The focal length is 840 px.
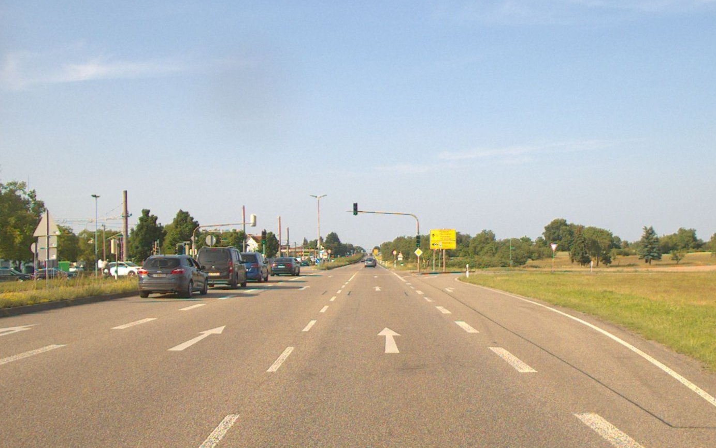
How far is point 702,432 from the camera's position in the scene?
722 centimetres

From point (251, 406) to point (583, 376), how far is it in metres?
4.45

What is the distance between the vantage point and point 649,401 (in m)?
8.74

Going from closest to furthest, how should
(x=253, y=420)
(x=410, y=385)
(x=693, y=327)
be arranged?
(x=253, y=420) < (x=410, y=385) < (x=693, y=327)

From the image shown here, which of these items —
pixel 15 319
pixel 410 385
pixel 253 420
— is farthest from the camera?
pixel 15 319

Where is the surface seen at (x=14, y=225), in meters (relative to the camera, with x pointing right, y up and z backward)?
(-25.14, -0.12, -62.19)

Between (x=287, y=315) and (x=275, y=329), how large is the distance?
4.20 metres

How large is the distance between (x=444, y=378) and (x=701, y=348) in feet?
18.2

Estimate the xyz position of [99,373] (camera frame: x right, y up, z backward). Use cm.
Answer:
(-332, -183, -1083)

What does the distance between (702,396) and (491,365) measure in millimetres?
3160

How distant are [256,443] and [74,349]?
7.58m

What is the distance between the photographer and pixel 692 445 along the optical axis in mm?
6686

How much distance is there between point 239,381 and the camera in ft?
33.1

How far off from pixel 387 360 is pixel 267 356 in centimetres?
183

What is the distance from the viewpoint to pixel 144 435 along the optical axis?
6.99 m

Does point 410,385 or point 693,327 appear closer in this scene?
point 410,385

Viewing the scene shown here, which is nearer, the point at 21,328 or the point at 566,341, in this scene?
the point at 566,341

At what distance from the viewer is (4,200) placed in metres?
63.9

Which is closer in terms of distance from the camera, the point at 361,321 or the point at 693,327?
the point at 693,327

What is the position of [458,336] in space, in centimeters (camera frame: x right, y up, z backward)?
(192, -204, -1582)

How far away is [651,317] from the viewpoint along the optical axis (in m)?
19.7

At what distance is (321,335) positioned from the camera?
16.0 meters

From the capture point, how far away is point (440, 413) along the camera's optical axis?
807 cm
